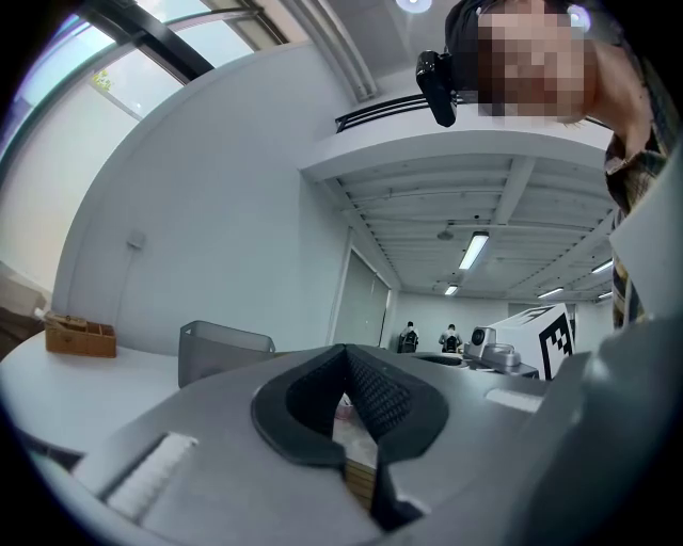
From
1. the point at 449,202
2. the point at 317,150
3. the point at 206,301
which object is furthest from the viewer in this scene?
the point at 449,202

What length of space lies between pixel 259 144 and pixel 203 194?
1.994ft

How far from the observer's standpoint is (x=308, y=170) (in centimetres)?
136.3

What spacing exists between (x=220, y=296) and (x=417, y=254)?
123.21 inches

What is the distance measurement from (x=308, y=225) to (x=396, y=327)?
424.5cm

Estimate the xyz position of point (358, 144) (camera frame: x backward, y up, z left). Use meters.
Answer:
(-1.132, 1.034, -0.128)

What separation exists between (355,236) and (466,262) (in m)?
1.821

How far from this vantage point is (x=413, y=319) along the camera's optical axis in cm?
444.6

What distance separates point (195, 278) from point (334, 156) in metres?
1.363

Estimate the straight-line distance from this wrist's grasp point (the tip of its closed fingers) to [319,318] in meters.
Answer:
1.740

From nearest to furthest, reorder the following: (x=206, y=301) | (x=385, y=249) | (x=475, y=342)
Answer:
(x=475, y=342), (x=206, y=301), (x=385, y=249)

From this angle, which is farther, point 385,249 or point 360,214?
point 385,249

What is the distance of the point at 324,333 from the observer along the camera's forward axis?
1863mm

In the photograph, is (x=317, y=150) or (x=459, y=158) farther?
(x=317, y=150)

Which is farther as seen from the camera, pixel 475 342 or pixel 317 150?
pixel 317 150

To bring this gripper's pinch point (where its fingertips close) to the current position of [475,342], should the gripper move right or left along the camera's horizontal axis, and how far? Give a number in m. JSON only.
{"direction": "right", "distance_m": 0.148}

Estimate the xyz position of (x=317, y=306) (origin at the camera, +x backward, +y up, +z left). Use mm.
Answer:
(-1713, -407, 273)

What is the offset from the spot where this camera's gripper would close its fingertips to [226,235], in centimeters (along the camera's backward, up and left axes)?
(-76.3, 26.8, 73.4)

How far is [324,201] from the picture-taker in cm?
172.9

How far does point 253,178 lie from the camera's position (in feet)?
3.217

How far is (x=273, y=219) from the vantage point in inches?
46.33

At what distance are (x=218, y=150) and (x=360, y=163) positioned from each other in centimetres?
106.7

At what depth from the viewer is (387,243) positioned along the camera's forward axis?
9.476 ft

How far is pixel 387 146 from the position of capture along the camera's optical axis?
1.027 metres

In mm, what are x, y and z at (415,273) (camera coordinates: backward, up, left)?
(-3963, -110, -1897)

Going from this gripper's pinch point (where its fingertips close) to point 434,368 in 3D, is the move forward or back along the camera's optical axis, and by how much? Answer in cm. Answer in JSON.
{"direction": "back", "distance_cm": 4.3}

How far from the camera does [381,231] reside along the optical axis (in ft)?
8.423
